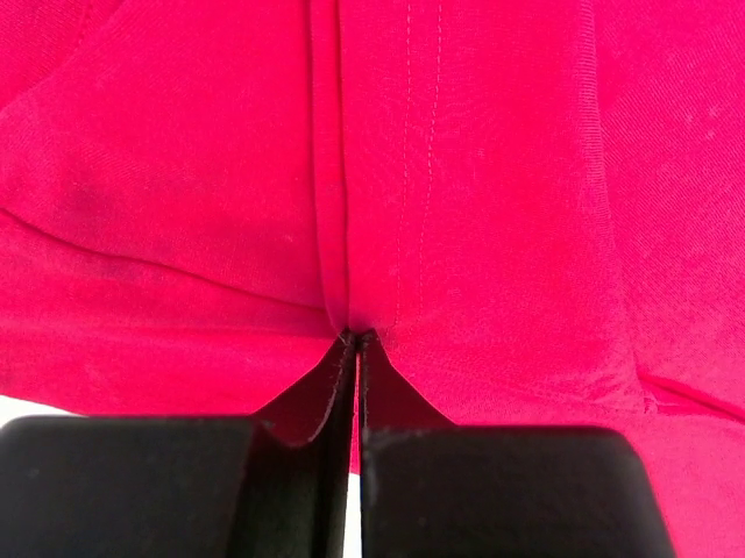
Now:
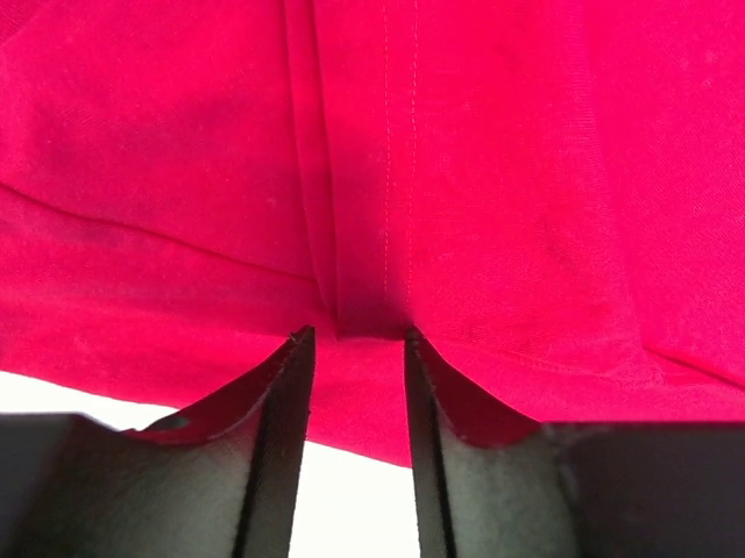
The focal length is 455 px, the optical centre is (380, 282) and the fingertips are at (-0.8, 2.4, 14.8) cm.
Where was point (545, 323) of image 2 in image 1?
[543, 355]
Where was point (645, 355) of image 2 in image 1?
[640, 385]
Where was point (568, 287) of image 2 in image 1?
[567, 323]
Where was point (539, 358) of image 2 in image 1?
[535, 387]
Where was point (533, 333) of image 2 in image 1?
[531, 364]
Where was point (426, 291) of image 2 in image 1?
[436, 322]
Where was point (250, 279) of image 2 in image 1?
[264, 311]
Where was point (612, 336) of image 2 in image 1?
[607, 369]
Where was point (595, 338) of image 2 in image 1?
[590, 370]
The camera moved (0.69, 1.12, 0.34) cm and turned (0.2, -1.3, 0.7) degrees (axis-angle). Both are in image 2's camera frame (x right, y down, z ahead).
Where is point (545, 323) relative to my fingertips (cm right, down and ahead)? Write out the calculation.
Match in image 1: (543, 355)
Lens distortion: small
Without the rotation = (543, 355) rotated by (-0.2, 1.3, -0.7) degrees = (556, 355)
Disparity in y = 355 - 323 = 32 px
Pixels from centre = 355 - 282 = 73 px
Depth = (focal length * move down - pixels from centre * move ahead) / disparity = (455 * 1.12 - 73 * 0.34) / 32 = (509.6 - 24.82) / 32 = 484.78 / 32 = 15.1 cm
Right of the camera = (x - centre x) * depth / focal length = (545 - 380) * 15.1 / 455 = 5.5 cm
Down from the camera = (y - centre y) * depth / focal length = (323 - 282) * 15.1 / 455 = 1.4 cm
Offset = (right, down, depth) - fingertips = (5.5, 1.4, 15.1) - (-0.8, 2.4, 14.8) = (6.3, -1.0, 0.3) cm
Between the fingers? no
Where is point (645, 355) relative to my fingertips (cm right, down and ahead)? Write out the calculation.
Match in image 1: (640, 385)
Lens distortion: small
Without the rotation = (640, 385) rotated by (-0.2, 1.3, -0.7) degrees = (655, 385)
Disparity in y = 385 - 355 = 30 px
Pixels from centre = 385 - 282 = 103 px
Depth = (focal length * move down - pixels from centre * move ahead) / disparity = (455 * 1.12 - 103 * 0.34) / 30 = (509.6 - 35.02) / 30 = 474.58 / 30 = 15.8 cm
Right of the camera = (x - centre x) * depth / focal length = (645 - 380) * 15.8 / 455 = 9.2 cm
Down from the camera = (y - centre y) * depth / focal length = (355 - 282) * 15.8 / 455 = 2.5 cm
Offset = (right, down, depth) - fingertips = (9.2, 2.5, 15.8) - (-0.8, 2.4, 14.8) = (10.0, 0.1, 1.0) cm
Between the fingers? no
